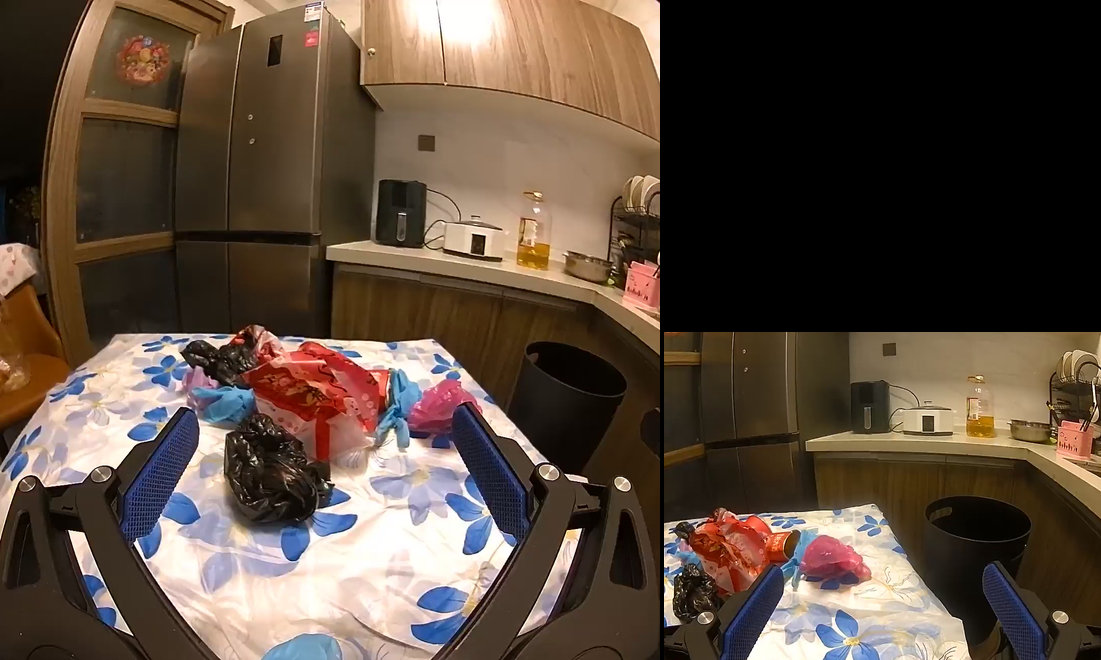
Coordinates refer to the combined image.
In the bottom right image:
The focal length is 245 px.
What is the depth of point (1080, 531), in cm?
42.5
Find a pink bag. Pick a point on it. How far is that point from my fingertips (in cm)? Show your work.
Where the fingertips would meet: pixel (883, 566), depth ≈ 12.9 cm
Pink bag: pixel (834, 559), depth ≈ 36.0 cm
Ahead = object depth - fingertip depth = 36.0 - 12.9 = 23.1 cm
Right of the fingertips ≈ -7.3 cm
Down from the fingertips ≈ 5.5 cm
Straight-line distance = √(ahead² + right² + down²) = √(23.1² + (-7.3)² + 5.5²) = 24.8 cm
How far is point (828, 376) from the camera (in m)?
1.21
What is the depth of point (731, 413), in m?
1.02
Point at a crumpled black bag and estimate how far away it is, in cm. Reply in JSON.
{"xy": [694, 590], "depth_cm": 25.7}
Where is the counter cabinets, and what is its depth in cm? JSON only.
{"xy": [923, 482], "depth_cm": 102.1}
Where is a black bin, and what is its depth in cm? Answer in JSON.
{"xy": [976, 549], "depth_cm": 36.7}
